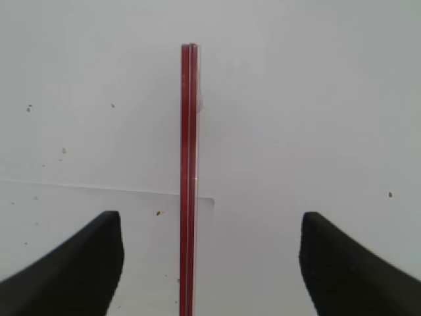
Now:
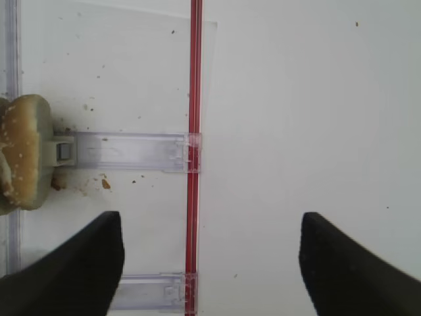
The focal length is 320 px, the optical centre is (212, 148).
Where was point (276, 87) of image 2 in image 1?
[285, 268]
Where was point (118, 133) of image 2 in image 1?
out of view
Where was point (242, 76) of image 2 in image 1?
[244, 257]
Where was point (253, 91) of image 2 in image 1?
[257, 273]
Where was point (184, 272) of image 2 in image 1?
out of view
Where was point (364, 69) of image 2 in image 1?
[392, 244]
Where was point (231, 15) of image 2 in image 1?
[232, 190]
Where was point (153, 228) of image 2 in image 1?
out of view
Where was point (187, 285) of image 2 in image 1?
out of view
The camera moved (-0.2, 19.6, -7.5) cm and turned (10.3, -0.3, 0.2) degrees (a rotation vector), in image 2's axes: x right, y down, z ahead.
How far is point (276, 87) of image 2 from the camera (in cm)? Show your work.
Match in image 1: (285, 268)
Lens distortion: small
With the camera's turn undone = (285, 268) rotated by (-10.3, 0.3, -0.2) degrees = (294, 339)
Shift in y = 339 − 87 = 252 px
Pixels from centre = 339 − 148 = 191 px
Depth = (focal length × move down − pixels from centre × move ahead) ÷ shift = (320 × 19.6 − 191 × (-7.5)) ÷ 252 = (6272 − (-1432.5)) ÷ 252 = 7704.5 ÷ 252 = 30.6 cm
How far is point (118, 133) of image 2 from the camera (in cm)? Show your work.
Match in image 1: out of view, so can't triangulate
Depth by eye ≈ 30.1 cm
